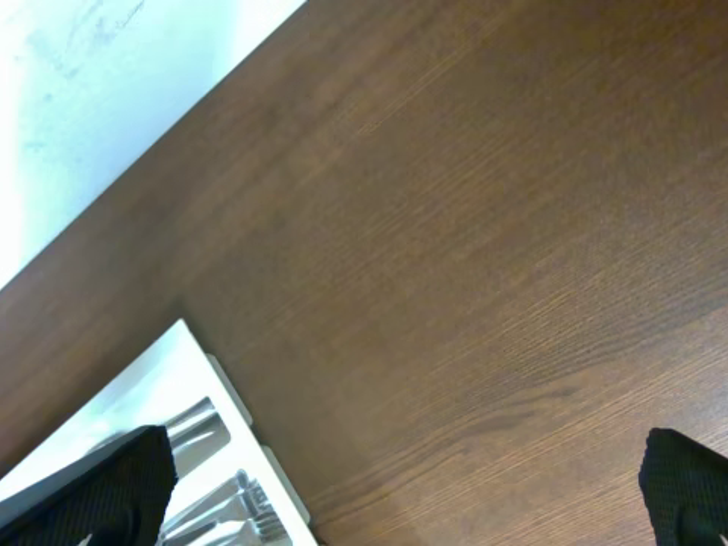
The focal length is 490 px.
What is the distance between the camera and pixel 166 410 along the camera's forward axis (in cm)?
50.6

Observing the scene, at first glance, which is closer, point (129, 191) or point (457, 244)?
point (457, 244)

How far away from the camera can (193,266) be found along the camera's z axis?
1.666 ft

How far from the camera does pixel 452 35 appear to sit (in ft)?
1.349

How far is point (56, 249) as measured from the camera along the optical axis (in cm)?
58.4

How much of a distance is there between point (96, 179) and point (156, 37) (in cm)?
18.7

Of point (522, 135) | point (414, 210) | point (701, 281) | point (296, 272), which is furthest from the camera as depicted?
point (296, 272)

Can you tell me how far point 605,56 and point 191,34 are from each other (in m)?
0.346

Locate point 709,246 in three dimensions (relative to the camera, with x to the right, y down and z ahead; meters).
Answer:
(0.247, -0.019, 0.332)

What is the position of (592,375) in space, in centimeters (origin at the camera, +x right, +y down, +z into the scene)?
(17.3, 7.8, 36.0)

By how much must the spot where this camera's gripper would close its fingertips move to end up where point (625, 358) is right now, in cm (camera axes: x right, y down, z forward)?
(18.8, 2.9, 25.7)

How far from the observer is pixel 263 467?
41.3cm

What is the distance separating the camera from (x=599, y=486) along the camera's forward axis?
35.5 cm

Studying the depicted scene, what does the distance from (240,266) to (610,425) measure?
35.2 centimetres

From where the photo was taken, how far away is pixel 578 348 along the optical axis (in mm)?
364

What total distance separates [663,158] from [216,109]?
1.342 ft

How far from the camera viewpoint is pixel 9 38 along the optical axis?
368 millimetres

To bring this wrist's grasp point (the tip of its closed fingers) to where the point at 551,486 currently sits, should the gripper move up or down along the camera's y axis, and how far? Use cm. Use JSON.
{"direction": "down", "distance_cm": 13.0}

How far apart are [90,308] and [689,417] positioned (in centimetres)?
58.2

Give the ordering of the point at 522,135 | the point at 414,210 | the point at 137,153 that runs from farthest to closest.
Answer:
the point at 137,153
the point at 414,210
the point at 522,135

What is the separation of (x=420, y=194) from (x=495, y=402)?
0.182m

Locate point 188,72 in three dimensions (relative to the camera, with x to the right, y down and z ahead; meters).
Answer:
(-0.164, -0.189, 0.474)

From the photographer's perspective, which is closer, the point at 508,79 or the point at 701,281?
the point at 701,281

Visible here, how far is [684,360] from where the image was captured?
0.336 m

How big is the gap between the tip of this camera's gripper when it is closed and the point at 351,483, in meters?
0.372

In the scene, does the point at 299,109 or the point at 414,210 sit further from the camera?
the point at 299,109

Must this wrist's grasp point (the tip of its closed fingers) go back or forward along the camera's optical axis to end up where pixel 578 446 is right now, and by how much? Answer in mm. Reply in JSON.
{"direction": "forward", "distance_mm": 268}
